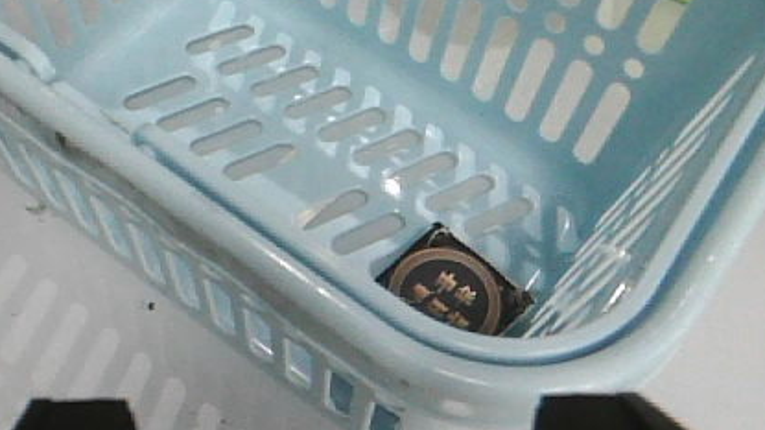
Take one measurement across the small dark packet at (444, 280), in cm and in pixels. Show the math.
Real size ≈ 5.2 cm
Edge pixels: (408, 251), (505, 328)
Size in pixels = √((505 − 408)² + (328 − 251)²) = 124 px
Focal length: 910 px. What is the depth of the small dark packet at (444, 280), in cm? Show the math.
Depth = focal length × real size ÷ size in pixels = 910 × 5.2 ÷ 124 = 38.2 cm
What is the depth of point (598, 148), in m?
0.42
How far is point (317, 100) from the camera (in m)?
0.47
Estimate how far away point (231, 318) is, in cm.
36.9
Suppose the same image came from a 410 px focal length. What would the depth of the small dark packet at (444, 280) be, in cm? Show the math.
Depth = focal length × real size ÷ size in pixels = 410 × 5.2 ÷ 124 = 17.2 cm
